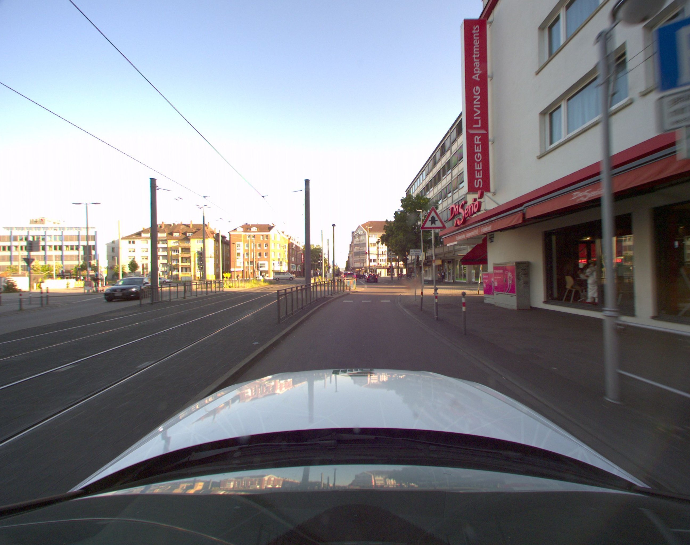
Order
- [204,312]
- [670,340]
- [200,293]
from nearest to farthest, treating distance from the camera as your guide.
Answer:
[670,340] < [204,312] < [200,293]

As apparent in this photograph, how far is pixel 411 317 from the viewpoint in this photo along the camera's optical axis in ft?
28.7

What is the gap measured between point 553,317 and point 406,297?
25.8 ft

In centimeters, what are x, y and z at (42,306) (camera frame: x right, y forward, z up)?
(-1681, 1410, -194)

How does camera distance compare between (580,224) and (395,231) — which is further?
(395,231)

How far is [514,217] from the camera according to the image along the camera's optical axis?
613 centimetres

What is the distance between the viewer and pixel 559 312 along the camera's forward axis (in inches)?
318

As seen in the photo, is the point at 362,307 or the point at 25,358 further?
the point at 362,307

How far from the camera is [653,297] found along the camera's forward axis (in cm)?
562

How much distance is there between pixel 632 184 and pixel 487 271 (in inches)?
324

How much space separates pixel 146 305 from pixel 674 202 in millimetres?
18206

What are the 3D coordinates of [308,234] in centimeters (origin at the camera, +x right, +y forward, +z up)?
(-225, 1399, 194)

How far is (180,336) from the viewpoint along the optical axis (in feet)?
20.3

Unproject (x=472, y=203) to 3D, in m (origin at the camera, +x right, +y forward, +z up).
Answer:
(4.65, 9.77, 2.52)

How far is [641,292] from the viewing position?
5.80 m

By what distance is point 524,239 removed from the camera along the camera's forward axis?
31.2ft

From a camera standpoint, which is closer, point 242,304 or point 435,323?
point 435,323

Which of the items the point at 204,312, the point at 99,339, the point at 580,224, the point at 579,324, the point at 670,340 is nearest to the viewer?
the point at 670,340

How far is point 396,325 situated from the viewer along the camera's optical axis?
301 inches

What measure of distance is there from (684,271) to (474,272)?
24556 mm

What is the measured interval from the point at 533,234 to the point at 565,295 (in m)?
2.25

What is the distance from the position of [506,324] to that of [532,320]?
3.55 ft

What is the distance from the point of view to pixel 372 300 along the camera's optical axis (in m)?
14.3
